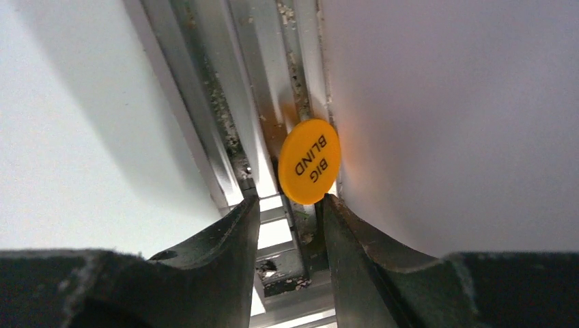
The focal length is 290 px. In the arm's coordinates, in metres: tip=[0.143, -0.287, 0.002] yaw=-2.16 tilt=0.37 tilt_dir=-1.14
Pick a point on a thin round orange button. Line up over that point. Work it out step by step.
Thin round orange button: at (308, 167)
Going straight down, the gripper lands at: (289, 193)
Offset right in the image ≈ 0.012 m
Offset up in the image ≈ 0.008 m
Image right, in the arm's axes = (cos(yaw), sin(yaw)) = (cos(-2.16), sin(-2.16)) = (-0.556, -0.831)
Image up, in the arm's axes = (-sin(yaw), cos(yaw)) = (0.831, -0.556)
Move = offset right × image right + offset up × image up = 0.012 × (-0.556, -0.831) + 0.008 × (0.831, -0.556) = (0.000, -0.014) m
Target = tip + move = (0.143, -0.287) + (0.000, -0.014) = (0.143, -0.301) m
Length of the move = √(0.000² + (-0.014)²) = 0.014 m
Already lined up (within 0.02 m)? 0.014 < 0.02, so yes
